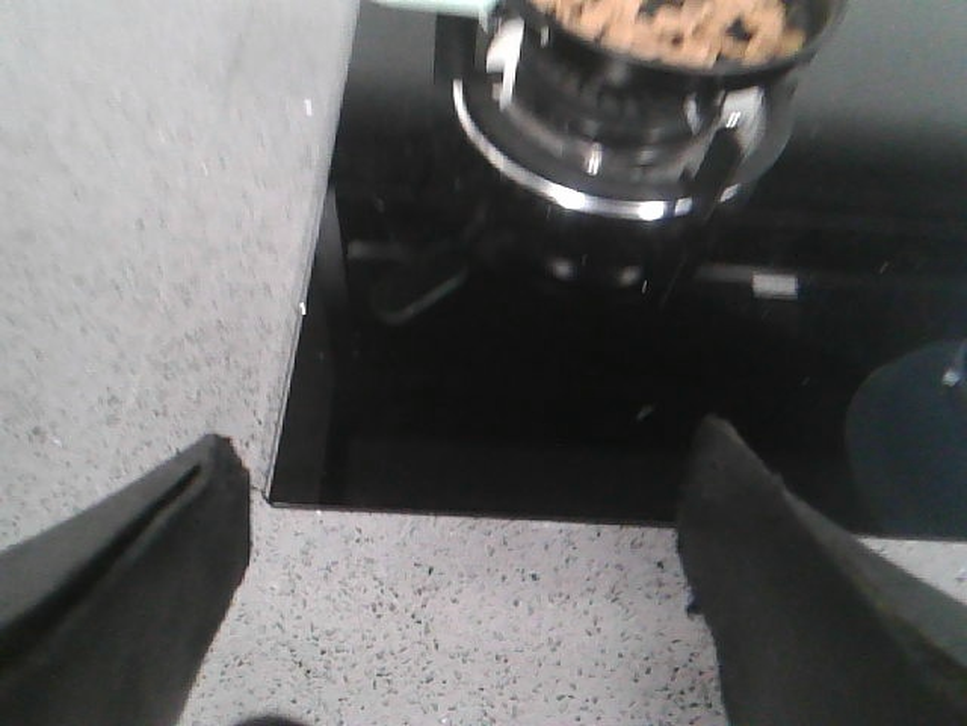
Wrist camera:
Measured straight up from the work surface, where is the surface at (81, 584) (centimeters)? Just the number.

20.2

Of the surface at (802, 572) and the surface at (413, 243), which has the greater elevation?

surface at (802, 572)

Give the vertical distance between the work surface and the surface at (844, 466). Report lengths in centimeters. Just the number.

0.0

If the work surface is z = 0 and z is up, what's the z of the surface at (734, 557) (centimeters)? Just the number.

18.0

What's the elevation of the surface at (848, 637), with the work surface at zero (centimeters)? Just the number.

20.0

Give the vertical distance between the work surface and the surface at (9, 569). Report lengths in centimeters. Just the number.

20.2

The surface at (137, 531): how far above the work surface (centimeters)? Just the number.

19.5

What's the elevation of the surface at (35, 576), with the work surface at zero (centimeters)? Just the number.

20.3

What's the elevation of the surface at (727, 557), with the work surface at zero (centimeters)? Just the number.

17.8

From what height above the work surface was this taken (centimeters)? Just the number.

27.6

